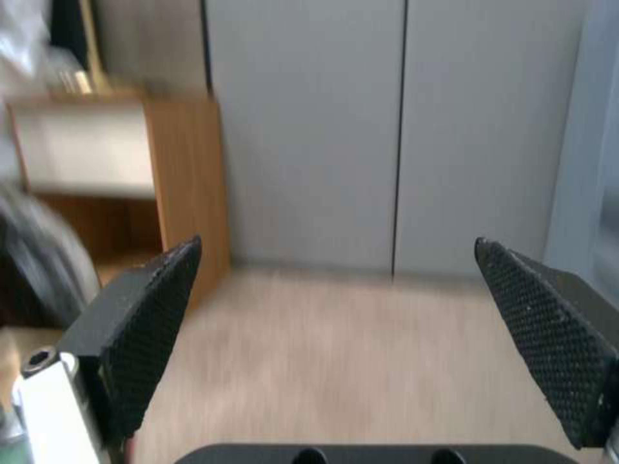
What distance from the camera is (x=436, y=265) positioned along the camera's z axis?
0.931 metres

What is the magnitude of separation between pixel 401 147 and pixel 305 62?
12.39 inches

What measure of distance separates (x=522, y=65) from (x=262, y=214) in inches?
29.91

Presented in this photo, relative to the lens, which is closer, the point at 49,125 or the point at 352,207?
the point at 49,125

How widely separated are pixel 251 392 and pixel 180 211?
1.259ft

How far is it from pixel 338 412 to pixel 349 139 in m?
0.548

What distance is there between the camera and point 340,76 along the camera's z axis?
2.774 feet

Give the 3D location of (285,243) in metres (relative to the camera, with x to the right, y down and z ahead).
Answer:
(-0.079, 0.032, 1.021)

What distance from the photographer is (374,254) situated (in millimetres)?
965

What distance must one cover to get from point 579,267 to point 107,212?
121.1 cm

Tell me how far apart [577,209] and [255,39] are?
0.830m

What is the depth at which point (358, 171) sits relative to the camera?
0.904m

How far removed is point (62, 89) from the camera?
75.3 centimetres

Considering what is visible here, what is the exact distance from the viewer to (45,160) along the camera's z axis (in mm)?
731

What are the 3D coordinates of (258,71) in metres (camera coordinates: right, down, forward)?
(-0.145, -0.339, 0.887)

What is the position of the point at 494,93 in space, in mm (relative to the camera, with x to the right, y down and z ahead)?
(458, -257, 772)

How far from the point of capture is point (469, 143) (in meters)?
0.816

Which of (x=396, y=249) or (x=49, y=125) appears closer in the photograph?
(x=49, y=125)

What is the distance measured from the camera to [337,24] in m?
0.812

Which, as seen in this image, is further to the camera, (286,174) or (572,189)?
(286,174)

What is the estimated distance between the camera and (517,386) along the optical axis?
0.596 meters
